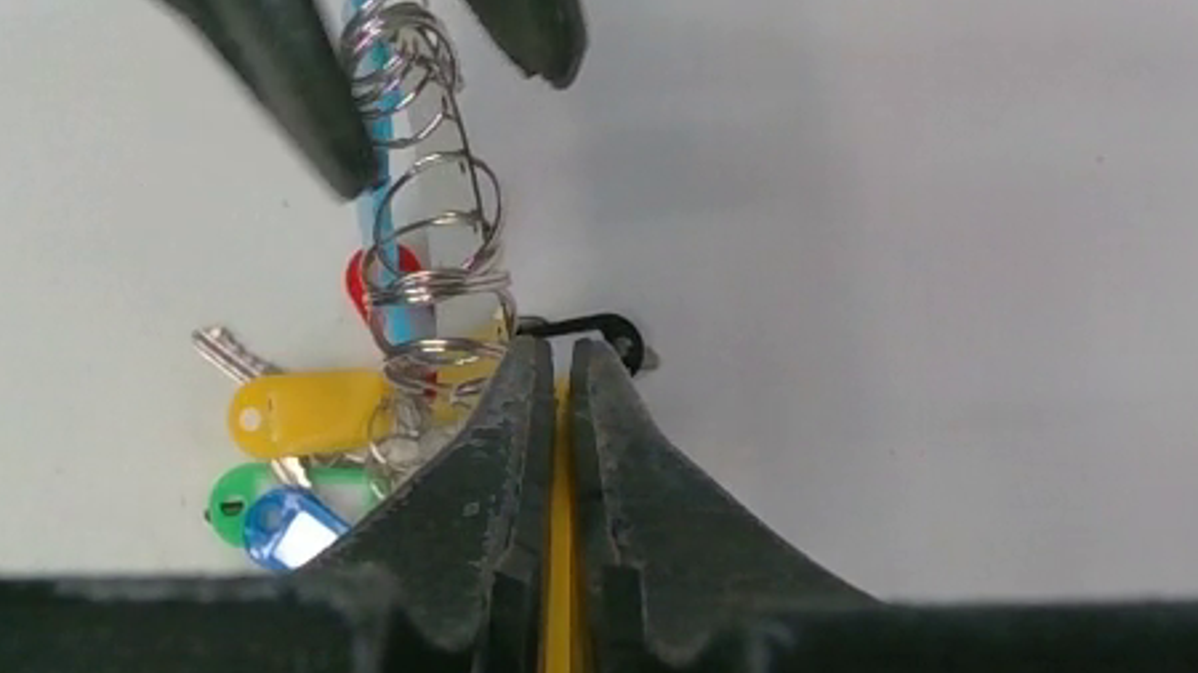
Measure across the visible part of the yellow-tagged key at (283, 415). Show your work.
Physical size ≈ 3.9 cm
Opposite edges: (229, 418), (375, 411)
Size in pixels = √((375 - 229)² + (418 - 411)²) = 146 px
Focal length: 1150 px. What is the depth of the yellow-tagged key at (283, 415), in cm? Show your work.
Depth = focal length · physical size / size in pixels = 1150 · 3.9 / 146 = 30.7 cm
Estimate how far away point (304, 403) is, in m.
0.312
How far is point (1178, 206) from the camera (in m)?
0.420
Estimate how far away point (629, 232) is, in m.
0.362
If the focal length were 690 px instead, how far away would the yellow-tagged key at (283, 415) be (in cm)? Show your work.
Depth = focal length · physical size / size in pixels = 690 · 3.9 / 146 = 18.4 cm
